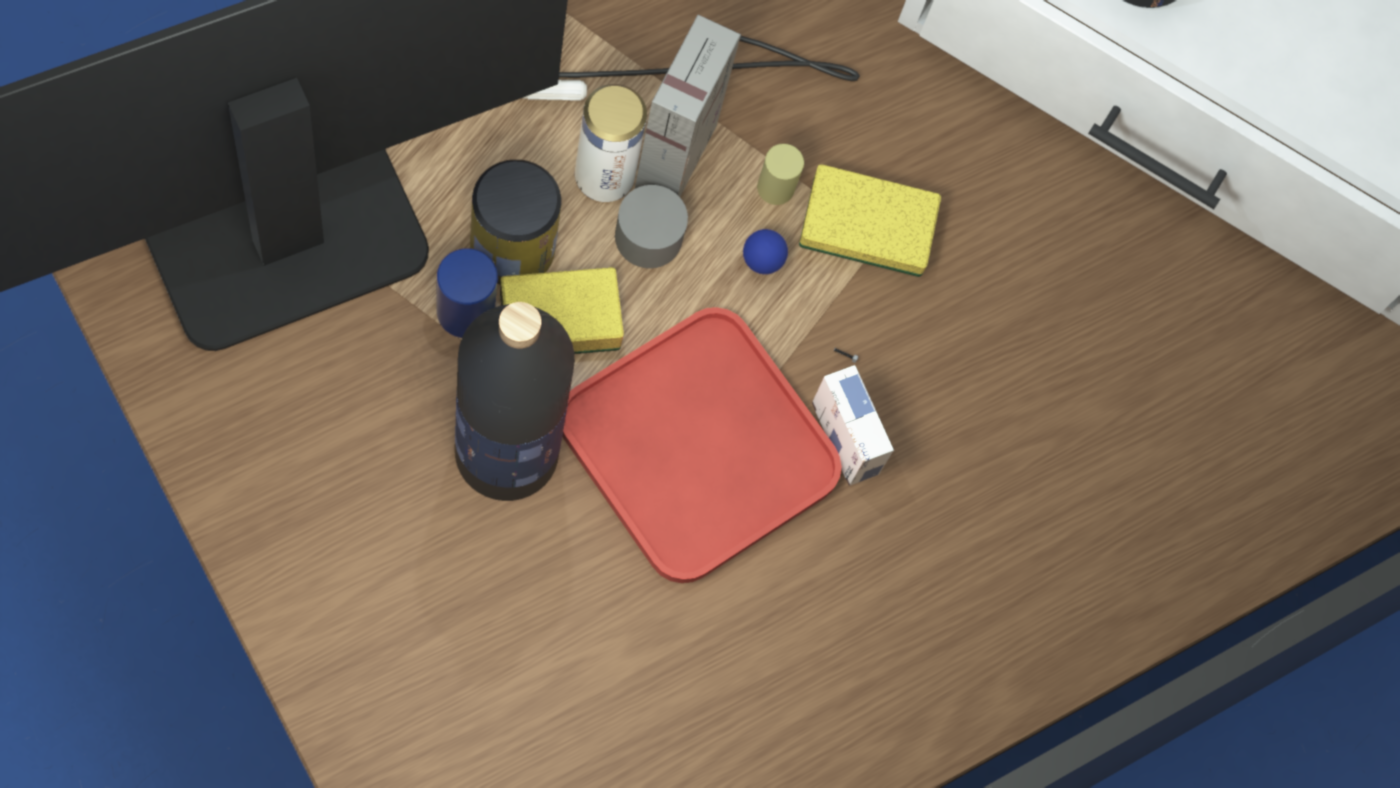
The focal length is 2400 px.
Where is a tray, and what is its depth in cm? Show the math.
Position in the image: (699, 444)
Endpoints: (634, 350), (764, 537)
Apparent size = sqrt((764 - 634)^2 + (537 - 350)^2) = 228 px
Real size: about 19.9 cm
Depth = focal length * real size / apparent size = 2400 * 19.9 / 228 = 209.5 cm
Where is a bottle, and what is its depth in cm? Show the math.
Position in the image: (512, 400)
Endpoints: (456, 392), (566, 410)
Apparent size = sqrt((566 - 456)^2 + (410 - 392)^2) = 111 px
Real size: about 8.5 cm
Depth = focal length * real size / apparent size = 2400 * 8.5 / 111 = 183.8 cm
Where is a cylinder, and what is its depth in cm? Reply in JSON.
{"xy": [780, 174], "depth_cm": 206.8}
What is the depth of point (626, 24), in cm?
216.5
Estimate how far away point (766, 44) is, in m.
2.17
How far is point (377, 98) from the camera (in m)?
1.90
